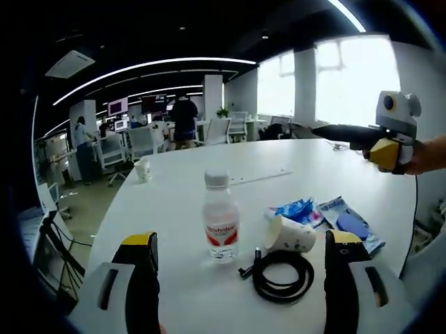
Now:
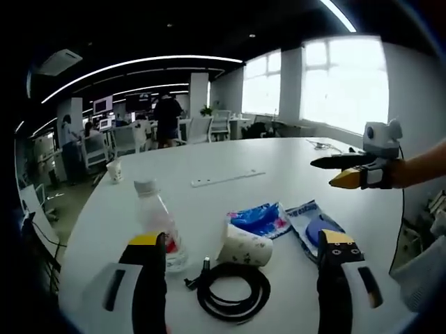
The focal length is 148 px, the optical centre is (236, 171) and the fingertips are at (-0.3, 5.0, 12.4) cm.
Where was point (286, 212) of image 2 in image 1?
[319, 206]
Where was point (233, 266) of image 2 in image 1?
[281, 253]
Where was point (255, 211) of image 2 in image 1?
[291, 206]
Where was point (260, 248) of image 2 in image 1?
[307, 235]
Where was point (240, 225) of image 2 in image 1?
[286, 217]
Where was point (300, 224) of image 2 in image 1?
[331, 217]
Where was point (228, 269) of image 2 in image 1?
[277, 257]
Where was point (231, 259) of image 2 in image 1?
[283, 246]
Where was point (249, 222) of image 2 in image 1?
[290, 215]
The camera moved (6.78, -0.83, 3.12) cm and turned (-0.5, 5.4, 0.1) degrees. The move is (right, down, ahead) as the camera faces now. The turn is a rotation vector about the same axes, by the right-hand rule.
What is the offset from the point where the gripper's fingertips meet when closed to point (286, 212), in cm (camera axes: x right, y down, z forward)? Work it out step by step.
In image 1: (319, 206)
Lens distortion: too large to triangulate
Depth by eye ≈ 33.9 cm
Right of the camera ≈ 12.1 cm
Down from the camera ≈ 10.1 cm
Offset = (right, down, depth) - fingertips = (12.1, 10.1, 33.9) - (-0.3, 5.0, 12.4) = (12.4, 5.1, 21.5) cm
Would the fingertips close on that exact spot? no
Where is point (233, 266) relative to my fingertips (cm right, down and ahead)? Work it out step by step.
In image 1: (281, 253)
Lens distortion: too large to triangulate
Depth by eye ≈ 21.6 cm
Right of the camera ≈ -0.6 cm
Down from the camera ≈ 16.2 cm
Offset = (right, down, depth) - fingertips = (-0.6, 16.2, 21.6) - (-0.3, 5.0, 12.4) = (-0.3, 11.2, 9.2) cm
Would the fingertips close on that exact spot? no
